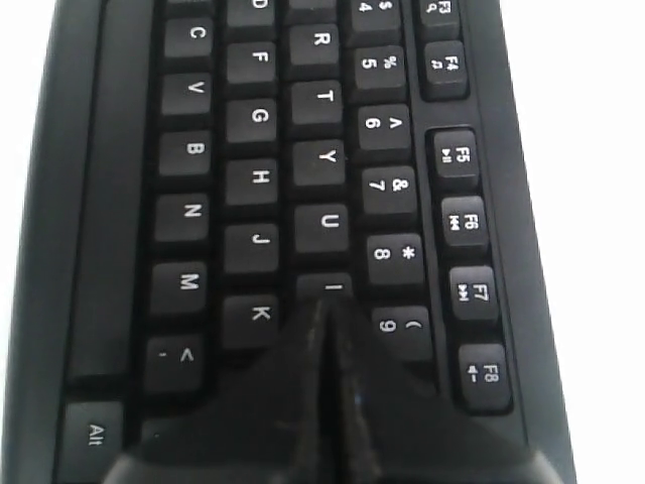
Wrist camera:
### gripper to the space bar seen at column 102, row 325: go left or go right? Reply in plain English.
To line up with the space bar, the gripper must shift left.

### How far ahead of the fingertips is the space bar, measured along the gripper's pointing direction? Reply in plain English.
The approach-axis offset between the TCP and the space bar is 1.2 cm.

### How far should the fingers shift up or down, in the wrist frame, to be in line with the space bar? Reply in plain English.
In the gripper frame, the vertical correction needed to align with the space bar is 0.3 cm up.

